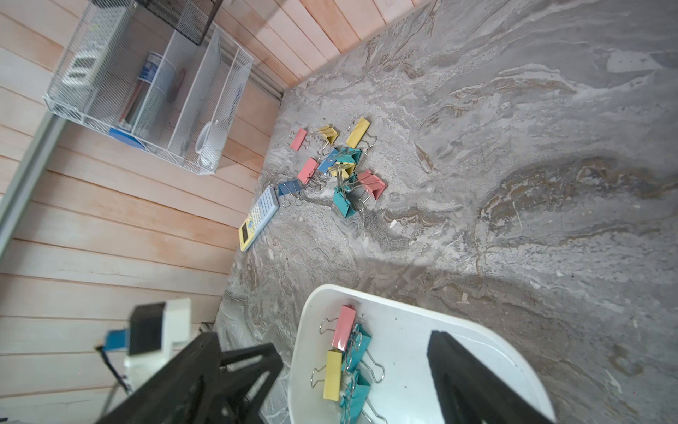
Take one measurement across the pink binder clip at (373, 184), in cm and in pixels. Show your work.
True span: about 4.7 cm
Edges: (361, 172), (381, 192)
Apparent span = sqrt((381 - 361)^2 + (192 - 172)^2) = 28 px
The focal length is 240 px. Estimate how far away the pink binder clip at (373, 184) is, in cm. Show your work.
Distance = focal length * true span / apparent span = 240 * 4.7 / 28 = 40.3 cm
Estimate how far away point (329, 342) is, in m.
0.327
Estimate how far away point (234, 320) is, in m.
0.577
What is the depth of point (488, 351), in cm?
22.1
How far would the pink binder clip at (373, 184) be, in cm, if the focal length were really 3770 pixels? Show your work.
Distance = focal length * true span / apparent span = 3770 * 4.7 / 28 = 632.8 cm
